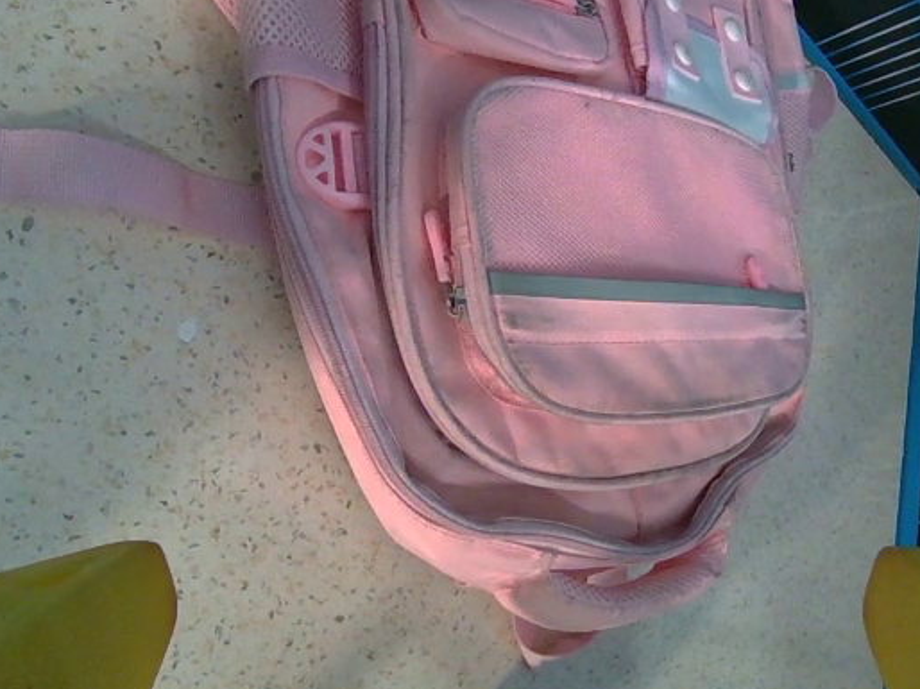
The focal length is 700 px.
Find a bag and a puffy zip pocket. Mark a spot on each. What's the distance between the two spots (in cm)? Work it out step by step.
Bag: pixel (539, 113), depth ~ 29.4 cm
Puffy zip pocket: pixel (627, 289), depth ~ 29.6 cm
Offset in the image plane ~ 8.3 cm
Depth offset = 29.6 - 29.4 = 0.2 cm
Straight-line distance = sqrt(offset in the image plane**2 + depth offset**2) = sqrt(8.3**2 + 0.2**2) = 8.3 cm
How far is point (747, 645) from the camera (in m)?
0.485
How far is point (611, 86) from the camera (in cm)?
33.4
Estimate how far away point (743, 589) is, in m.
0.488
